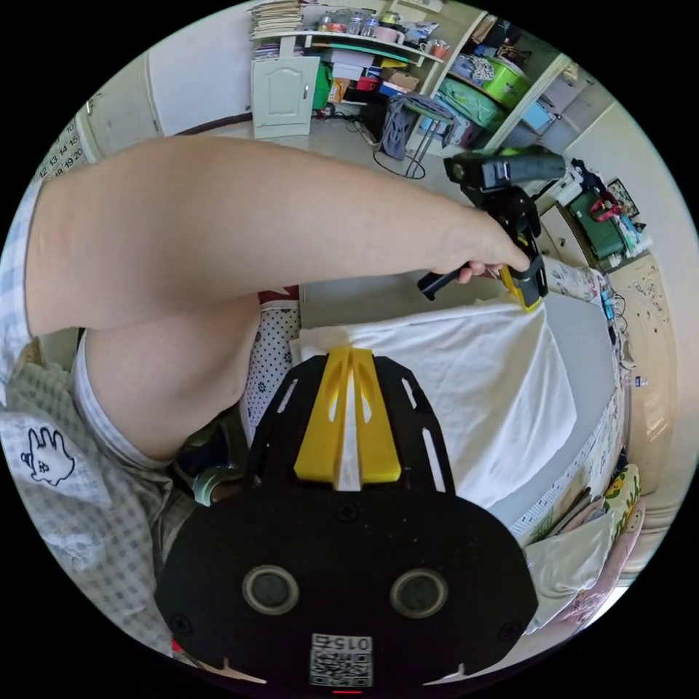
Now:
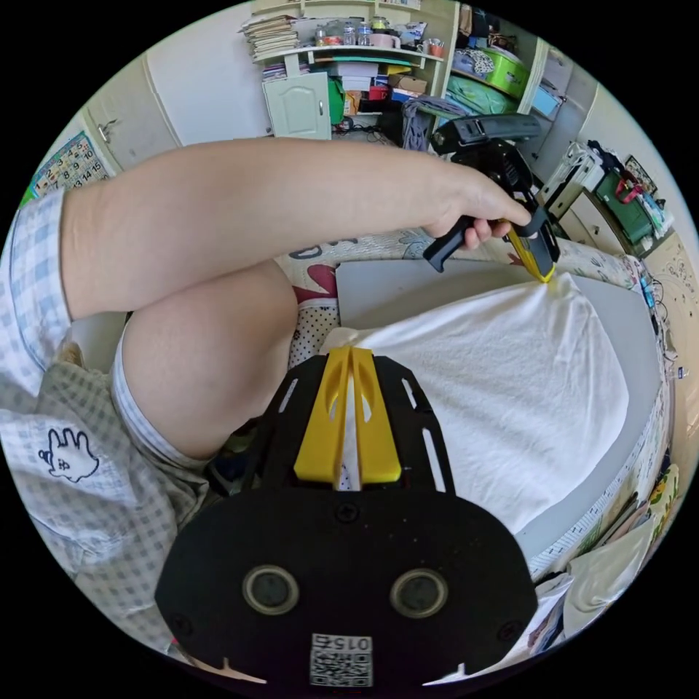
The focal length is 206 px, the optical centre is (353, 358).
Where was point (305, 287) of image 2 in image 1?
[267, 288]
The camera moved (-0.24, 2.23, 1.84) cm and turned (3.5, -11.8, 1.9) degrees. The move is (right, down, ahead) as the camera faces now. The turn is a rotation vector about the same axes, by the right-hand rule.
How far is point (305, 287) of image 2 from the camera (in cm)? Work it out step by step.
In image 1: (267, 288)
Lens distortion: too large to triangulate
Depth: about 29.0 cm
